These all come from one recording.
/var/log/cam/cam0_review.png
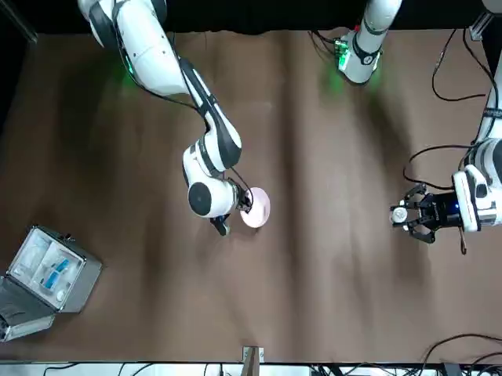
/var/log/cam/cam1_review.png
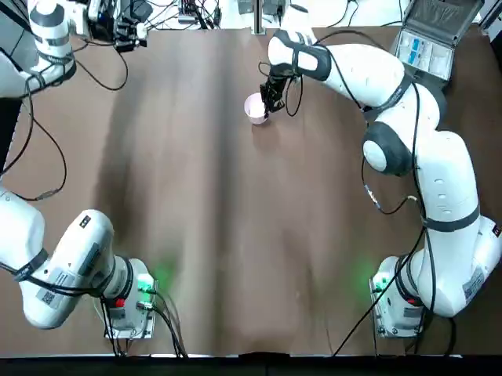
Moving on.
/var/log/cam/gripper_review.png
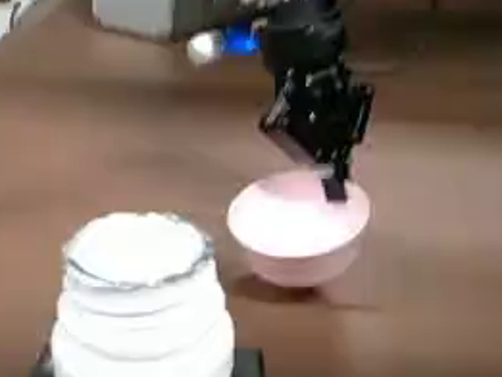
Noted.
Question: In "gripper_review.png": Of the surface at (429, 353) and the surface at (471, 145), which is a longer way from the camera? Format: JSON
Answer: {"value": "surface at (471, 145)"}

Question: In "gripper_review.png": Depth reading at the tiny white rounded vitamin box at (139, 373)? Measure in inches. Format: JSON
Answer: {"value_in": 4.9}

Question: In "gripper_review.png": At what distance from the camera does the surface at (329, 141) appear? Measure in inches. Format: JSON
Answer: {"value_in": 25.5}

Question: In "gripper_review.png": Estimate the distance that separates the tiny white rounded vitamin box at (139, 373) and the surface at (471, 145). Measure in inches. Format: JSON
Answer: {"value_in": 35.6}

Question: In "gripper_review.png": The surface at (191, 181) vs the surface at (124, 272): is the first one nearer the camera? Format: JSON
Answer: {"value": false}

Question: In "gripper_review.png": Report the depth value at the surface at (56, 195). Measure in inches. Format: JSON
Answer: {"value_in": 30.4}

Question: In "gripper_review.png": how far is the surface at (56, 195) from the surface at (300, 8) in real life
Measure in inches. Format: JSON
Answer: {"value_in": 13.0}

